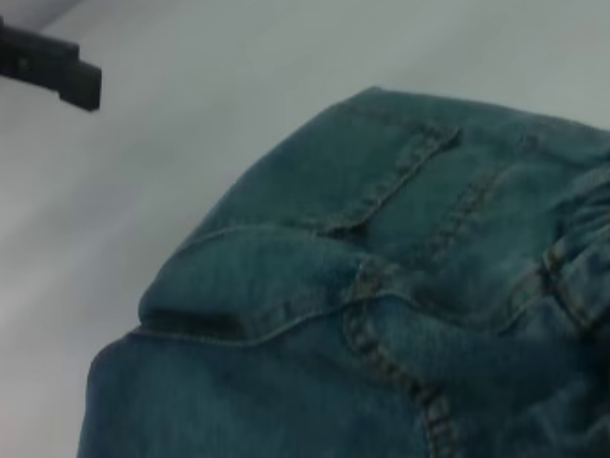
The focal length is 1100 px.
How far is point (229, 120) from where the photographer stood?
60.9cm

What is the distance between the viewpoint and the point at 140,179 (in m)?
0.61

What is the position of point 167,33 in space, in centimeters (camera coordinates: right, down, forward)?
(-9.2, -13.1, 73.7)

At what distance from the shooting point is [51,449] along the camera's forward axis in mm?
480

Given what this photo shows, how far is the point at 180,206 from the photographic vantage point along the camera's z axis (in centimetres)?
56.8

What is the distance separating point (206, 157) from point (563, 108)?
0.684ft

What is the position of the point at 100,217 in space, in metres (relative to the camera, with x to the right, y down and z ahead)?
(-0.110, -0.007, 0.603)

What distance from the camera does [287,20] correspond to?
66.2 cm

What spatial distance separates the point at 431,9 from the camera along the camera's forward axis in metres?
0.58

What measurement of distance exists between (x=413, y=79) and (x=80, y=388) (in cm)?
21.4

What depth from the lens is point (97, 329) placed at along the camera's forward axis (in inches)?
20.70

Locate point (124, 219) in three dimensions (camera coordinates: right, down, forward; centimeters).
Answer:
(-9.5, -0.6, 58.9)

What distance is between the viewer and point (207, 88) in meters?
0.65

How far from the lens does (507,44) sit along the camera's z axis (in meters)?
0.52
